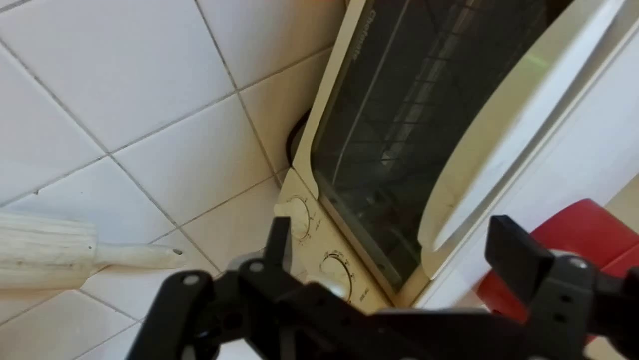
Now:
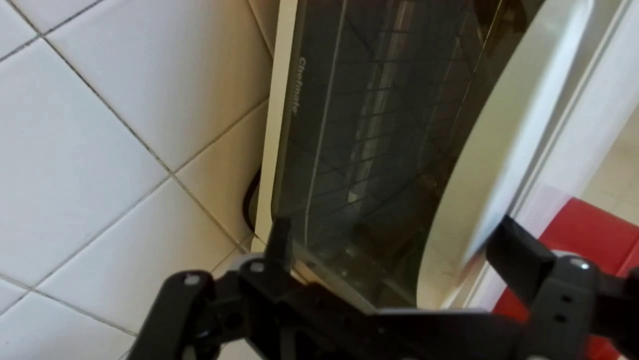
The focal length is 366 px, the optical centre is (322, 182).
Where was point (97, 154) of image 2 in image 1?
[184, 56]
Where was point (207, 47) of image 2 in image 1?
out of view
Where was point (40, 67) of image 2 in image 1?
out of view
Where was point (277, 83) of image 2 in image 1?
[345, 31]
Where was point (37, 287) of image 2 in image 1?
[113, 154]
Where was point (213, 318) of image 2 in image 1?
on the gripper
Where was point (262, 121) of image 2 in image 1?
[322, 67]
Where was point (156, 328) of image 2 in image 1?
on the gripper
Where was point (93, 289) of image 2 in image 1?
[152, 171]
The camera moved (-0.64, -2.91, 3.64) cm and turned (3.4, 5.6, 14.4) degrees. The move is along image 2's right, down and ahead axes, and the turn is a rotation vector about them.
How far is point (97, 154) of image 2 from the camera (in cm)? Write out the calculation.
Same point in image 1: (184, 56)
Lens distortion: small
Without the rotation = (184, 56) rotated by (-3.4, -5.6, -14.4) degrees = (119, 118)
Shift in y = 118 − 154 = -36 px
Pixels from centre = 118 − 182 = -64 px
Depth = (focal length × move down − pixels from centre × move ahead) ÷ shift = (366 × (-2.91) − (-64) × 3.64) ÷ (-36) = (-1065.06 − (-232.96)) ÷ (-36) = -832.1 ÷ (-36) = 23.1 cm
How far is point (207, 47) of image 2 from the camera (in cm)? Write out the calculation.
Same point in image 1: out of view, so can't triangulate
Depth by eye ≈ 24.9 cm
